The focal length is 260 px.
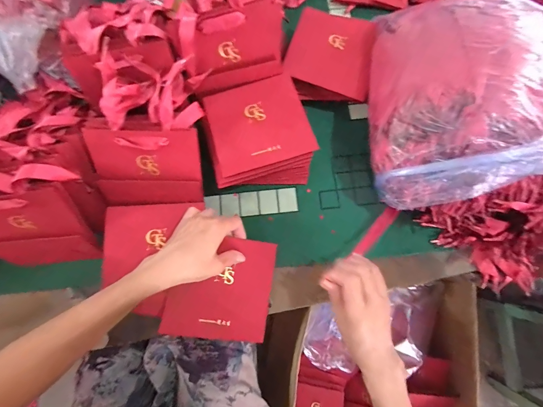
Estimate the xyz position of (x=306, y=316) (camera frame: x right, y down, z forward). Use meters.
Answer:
(0.087, 0.278, 0.651)

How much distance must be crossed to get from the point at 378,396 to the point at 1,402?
0.383m

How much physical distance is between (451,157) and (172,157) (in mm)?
353

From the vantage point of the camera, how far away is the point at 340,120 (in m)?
0.456

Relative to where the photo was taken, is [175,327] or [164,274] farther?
[175,327]

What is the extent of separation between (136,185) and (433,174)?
39.4 cm

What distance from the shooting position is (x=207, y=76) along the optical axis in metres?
0.387

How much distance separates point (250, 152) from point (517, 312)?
0.803 metres

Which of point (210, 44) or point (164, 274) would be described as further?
point (210, 44)

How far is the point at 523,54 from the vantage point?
0.991 feet

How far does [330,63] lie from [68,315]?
1.598 feet

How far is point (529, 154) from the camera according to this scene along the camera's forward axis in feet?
0.952

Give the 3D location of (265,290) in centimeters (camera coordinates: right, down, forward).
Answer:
(-0.9, 12.7, 38.8)

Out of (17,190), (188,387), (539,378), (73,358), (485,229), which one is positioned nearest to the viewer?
(73,358)

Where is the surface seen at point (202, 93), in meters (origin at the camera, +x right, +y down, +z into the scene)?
(-0.105, -0.168, 0.404)

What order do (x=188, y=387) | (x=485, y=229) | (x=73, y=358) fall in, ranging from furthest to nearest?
1. (x=188, y=387)
2. (x=485, y=229)
3. (x=73, y=358)

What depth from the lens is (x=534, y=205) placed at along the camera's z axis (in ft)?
1.030

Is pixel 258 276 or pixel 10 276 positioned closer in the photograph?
pixel 258 276

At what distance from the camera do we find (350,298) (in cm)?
29.7

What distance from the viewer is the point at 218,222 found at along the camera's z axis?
1.102ft

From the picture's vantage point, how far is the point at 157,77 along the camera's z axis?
14.12 inches

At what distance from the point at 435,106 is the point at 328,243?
0.747 ft

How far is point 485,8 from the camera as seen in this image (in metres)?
0.335
